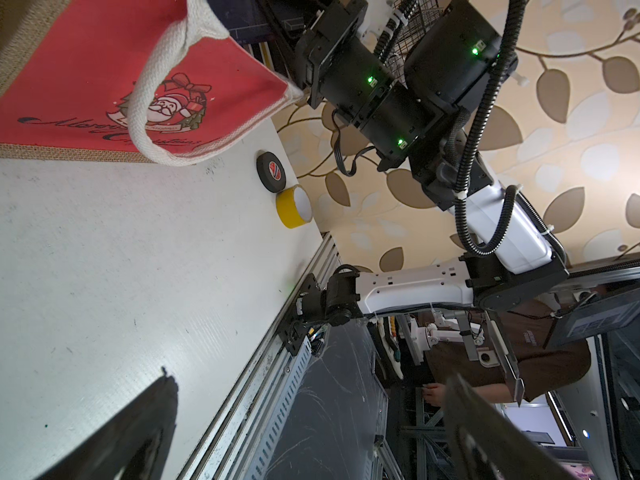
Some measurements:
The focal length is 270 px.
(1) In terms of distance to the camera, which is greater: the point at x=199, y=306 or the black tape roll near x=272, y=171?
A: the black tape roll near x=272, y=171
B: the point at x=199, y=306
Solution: A: the black tape roll near x=272, y=171
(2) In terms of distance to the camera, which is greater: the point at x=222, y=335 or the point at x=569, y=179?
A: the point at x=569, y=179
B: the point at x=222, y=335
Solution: A: the point at x=569, y=179
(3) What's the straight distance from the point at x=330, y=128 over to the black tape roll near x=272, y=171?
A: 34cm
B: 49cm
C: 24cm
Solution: C: 24cm
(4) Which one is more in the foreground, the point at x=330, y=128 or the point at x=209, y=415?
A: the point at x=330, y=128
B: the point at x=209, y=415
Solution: B: the point at x=209, y=415
